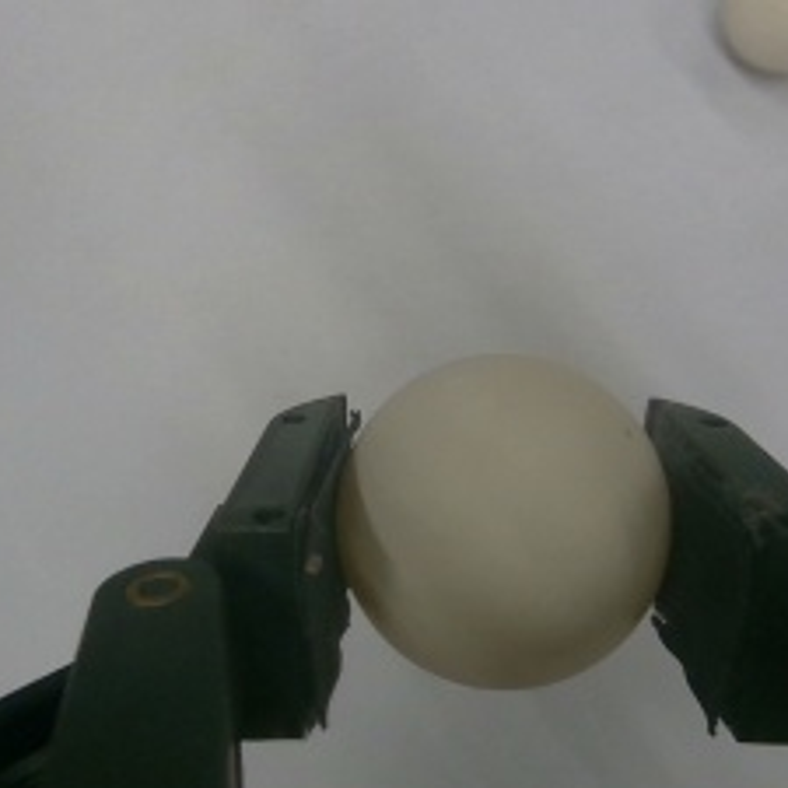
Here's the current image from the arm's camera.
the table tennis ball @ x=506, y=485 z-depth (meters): 0.08
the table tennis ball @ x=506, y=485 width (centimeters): 4
